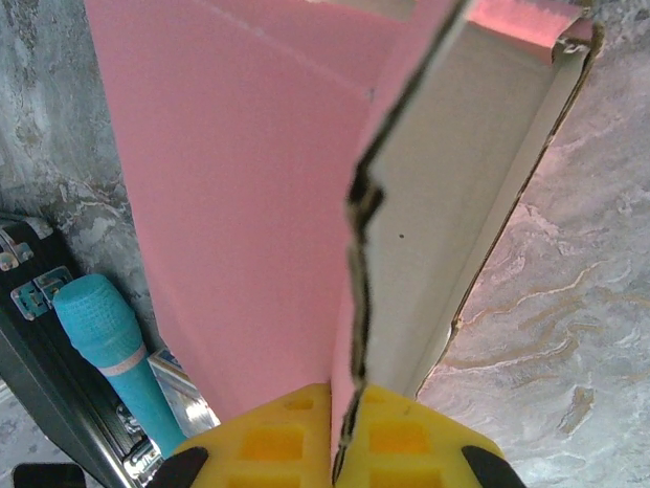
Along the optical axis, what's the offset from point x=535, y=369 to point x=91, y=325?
14.5 cm

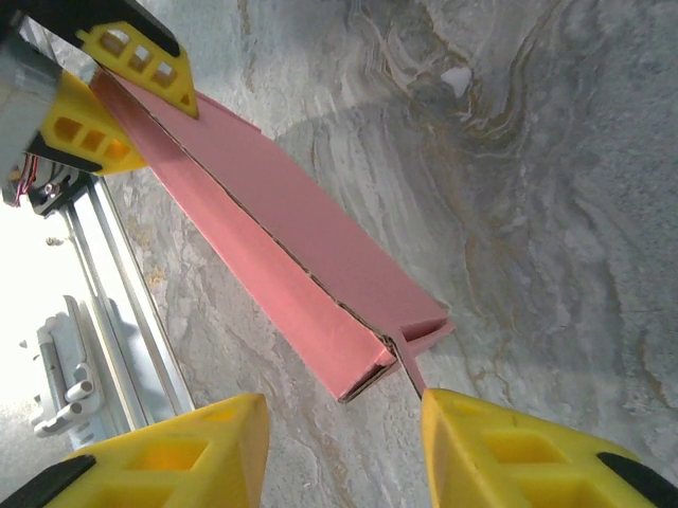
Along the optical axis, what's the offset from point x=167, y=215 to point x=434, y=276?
-8.8 cm

